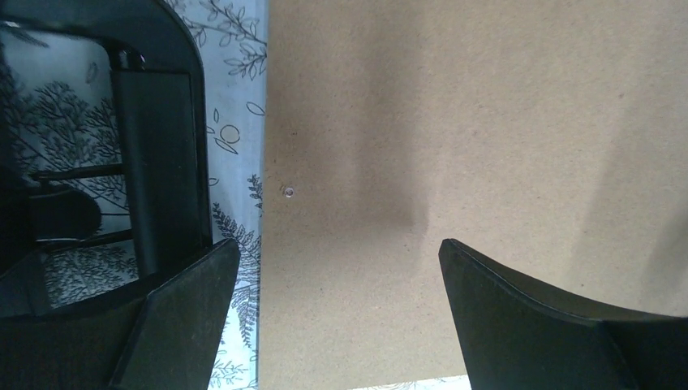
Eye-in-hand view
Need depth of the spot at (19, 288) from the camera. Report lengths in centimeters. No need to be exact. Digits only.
10

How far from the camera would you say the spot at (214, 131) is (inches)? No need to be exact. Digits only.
5

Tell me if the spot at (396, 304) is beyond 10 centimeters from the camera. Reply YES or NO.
YES

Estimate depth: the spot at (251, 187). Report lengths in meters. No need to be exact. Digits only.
0.15

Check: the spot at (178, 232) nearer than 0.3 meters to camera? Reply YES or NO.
YES

